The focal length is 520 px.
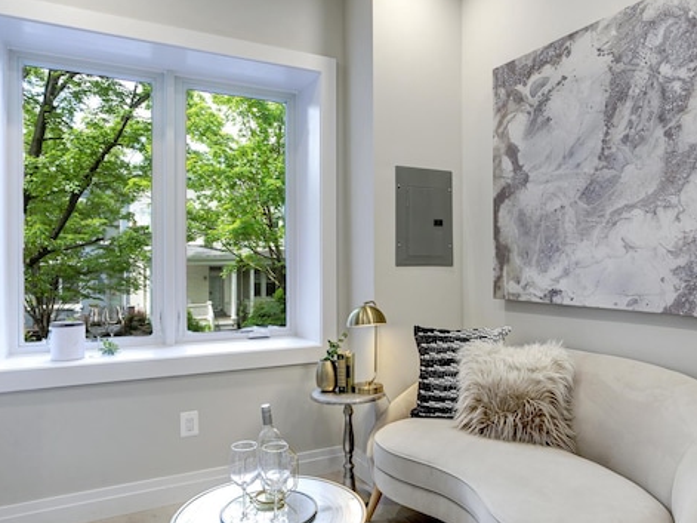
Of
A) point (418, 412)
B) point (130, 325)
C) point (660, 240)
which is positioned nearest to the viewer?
point (660, 240)

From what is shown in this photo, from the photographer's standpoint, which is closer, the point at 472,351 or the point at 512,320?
the point at 472,351

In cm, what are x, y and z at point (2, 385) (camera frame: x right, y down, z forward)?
(-150, 54, 232)

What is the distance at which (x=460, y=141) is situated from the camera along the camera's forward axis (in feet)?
10.1

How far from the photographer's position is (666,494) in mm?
1574

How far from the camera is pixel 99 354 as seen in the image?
8.89ft

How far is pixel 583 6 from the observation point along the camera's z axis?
2.33m

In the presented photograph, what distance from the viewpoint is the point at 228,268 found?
3.16m

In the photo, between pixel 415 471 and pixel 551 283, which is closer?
pixel 415 471

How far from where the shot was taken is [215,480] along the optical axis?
274cm

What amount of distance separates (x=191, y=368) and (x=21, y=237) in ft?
3.46

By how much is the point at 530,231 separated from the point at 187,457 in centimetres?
208

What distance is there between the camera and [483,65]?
9.62 feet

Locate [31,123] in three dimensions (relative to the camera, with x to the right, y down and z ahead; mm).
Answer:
(-1606, -698, 2746)

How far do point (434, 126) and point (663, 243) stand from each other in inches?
58.1

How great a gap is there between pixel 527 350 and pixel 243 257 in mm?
1794

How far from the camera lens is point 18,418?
237cm

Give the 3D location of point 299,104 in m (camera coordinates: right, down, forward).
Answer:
(-0.30, -0.99, 3.32)

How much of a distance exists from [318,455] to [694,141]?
2.40 metres

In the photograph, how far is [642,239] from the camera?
200cm

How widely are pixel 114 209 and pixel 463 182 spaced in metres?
1.97

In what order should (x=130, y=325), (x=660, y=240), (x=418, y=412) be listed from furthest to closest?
(x=130, y=325) > (x=418, y=412) > (x=660, y=240)

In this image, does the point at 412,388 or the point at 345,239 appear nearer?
the point at 412,388
